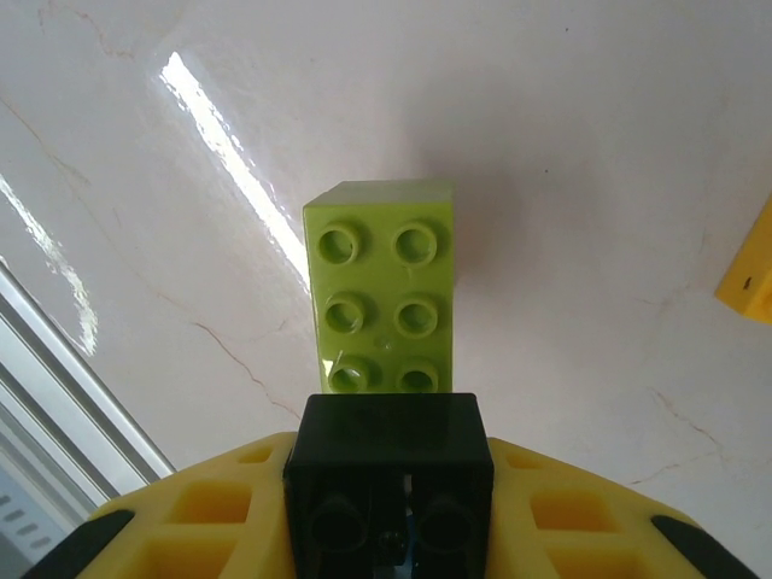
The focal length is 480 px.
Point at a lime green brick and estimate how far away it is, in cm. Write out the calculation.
Position in the image: (379, 235)
Edge pixels: (311, 286), (451, 286)
Apparent span = 451 - 311 = 140 px
True span ~ 3.0 cm
Distance = focal length * true span / apparent span = 480 * 3.0 / 140 = 10.3 cm
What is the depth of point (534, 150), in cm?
16.0
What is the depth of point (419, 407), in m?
0.086
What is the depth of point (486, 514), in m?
0.067
